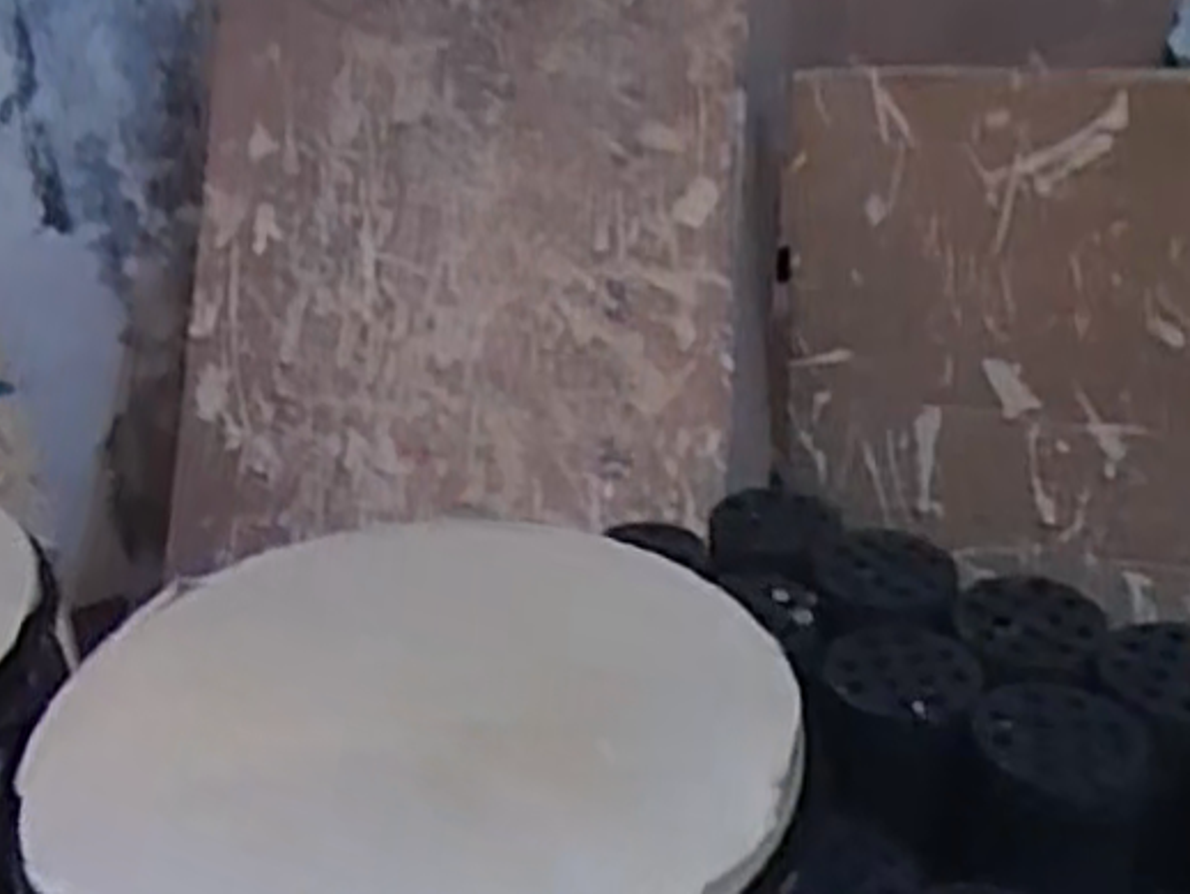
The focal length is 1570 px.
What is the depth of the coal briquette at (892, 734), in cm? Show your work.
Opposite edges: (908, 624), (908, 843)
True size ≈ 14.5 cm
Apparent size = 843 - 624 = 219 px
Depth = focal length * true size / apparent size = 1570 * 14.5 / 219 = 103.9 cm
